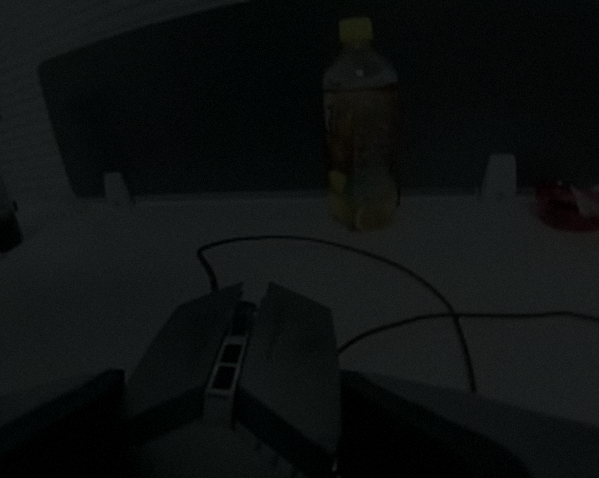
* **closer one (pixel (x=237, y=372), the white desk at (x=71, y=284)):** Pixel (x=237, y=372)
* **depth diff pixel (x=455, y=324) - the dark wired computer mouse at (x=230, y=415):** 14 centimeters
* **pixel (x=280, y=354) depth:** 11 centimeters
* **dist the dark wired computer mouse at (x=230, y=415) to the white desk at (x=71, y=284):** 29 centimeters
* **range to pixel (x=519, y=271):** 28 centimeters
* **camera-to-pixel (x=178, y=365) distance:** 10 centimeters
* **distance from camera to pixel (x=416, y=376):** 20 centimeters
